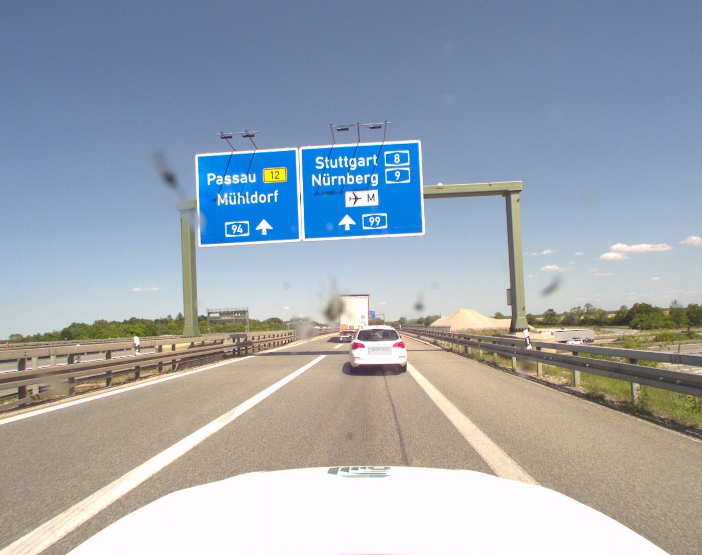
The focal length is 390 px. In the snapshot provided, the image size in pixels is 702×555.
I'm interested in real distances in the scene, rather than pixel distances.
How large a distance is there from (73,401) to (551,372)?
12417mm

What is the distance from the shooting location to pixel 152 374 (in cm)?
1302

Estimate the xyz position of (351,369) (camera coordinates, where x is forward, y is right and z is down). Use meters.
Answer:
(11.02, 0.01, 2.64)

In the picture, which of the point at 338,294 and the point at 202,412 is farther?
the point at 338,294

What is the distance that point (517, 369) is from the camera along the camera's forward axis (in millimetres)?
11839

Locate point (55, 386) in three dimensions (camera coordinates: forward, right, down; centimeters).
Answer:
(1052, -823, 300)

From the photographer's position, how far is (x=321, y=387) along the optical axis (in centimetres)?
926

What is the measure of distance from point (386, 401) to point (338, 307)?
24.8 meters

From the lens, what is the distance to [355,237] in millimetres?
17040

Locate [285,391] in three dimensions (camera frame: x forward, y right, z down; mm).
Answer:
(8750, -1514, 2602)

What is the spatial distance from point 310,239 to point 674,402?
13.5 meters

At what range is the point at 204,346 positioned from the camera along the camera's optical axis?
1586 centimetres

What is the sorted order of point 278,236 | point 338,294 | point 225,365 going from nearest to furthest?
point 225,365 < point 278,236 < point 338,294

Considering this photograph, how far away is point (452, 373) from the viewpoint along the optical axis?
433 inches

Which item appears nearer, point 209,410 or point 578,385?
point 209,410

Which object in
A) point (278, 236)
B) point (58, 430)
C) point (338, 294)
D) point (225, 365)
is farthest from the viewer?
point (338, 294)

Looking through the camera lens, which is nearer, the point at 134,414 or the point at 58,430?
the point at 58,430

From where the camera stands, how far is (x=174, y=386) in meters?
9.85

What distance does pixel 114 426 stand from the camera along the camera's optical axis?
575 centimetres

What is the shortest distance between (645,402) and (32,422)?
10021 millimetres

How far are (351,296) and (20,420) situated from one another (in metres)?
26.4

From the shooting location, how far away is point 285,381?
10.1m

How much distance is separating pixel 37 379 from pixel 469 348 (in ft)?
53.9
